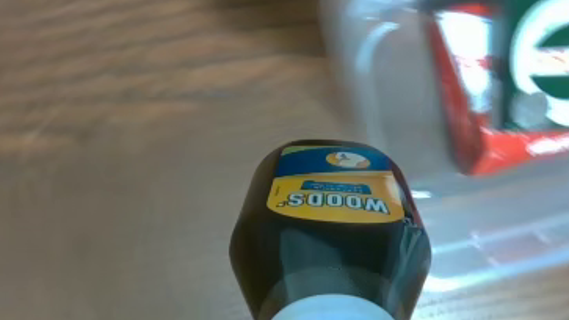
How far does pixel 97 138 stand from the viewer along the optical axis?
11.65 inches

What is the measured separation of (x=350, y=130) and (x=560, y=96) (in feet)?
0.37

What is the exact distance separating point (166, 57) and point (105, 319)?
0.16 meters

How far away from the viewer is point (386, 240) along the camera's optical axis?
111 mm

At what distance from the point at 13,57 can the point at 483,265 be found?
294mm

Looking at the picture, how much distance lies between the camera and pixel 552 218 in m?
0.29

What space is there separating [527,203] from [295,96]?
150 millimetres

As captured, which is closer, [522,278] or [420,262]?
[420,262]

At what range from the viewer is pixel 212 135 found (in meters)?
0.29

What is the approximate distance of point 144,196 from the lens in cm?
29.9

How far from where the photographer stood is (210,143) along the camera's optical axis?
0.964 ft

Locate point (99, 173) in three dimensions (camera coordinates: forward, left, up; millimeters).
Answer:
(298, 105, -8)

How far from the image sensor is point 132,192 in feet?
0.98

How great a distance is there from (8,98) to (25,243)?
8.4 cm

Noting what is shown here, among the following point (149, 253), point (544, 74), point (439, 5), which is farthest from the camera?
point (149, 253)

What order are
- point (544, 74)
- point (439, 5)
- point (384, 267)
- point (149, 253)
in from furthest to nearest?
point (149, 253) > point (439, 5) > point (544, 74) > point (384, 267)

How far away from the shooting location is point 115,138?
296 mm

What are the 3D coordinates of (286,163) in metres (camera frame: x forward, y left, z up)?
(0.149, -0.001, -0.001)

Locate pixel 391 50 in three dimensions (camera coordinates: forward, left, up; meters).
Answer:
(0.284, -0.060, 0.061)

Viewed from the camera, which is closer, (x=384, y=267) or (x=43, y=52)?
(x=384, y=267)

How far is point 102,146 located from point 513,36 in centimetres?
22.2

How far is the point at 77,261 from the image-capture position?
11.97 inches

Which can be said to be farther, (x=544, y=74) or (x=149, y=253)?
(x=149, y=253)
